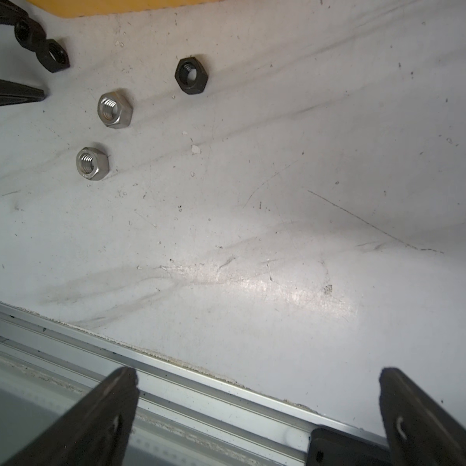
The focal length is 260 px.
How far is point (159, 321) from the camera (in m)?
0.245
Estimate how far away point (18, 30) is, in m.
0.227
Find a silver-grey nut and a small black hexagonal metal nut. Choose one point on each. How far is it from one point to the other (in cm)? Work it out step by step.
Silver-grey nut: at (113, 107), depth ≈ 22.2 cm
Small black hexagonal metal nut: at (28, 30), depth ≈ 23.1 cm
Gap across the image ≈ 10.6 cm
Depth gap = 23.1 - 22.2 = 0.9 cm
Straight-line distance = √(gap across the image² + depth gap²) = √(10.6² + 0.9²) = 10.6 cm
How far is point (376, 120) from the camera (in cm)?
17.5
